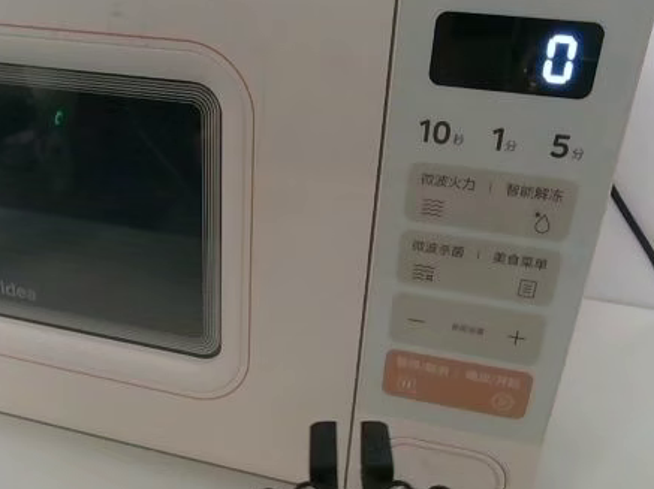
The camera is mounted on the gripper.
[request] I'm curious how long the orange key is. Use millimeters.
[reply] 59mm
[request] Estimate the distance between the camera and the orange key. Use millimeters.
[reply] 240mm
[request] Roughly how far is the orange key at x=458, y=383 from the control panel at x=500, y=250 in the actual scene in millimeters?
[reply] 61mm
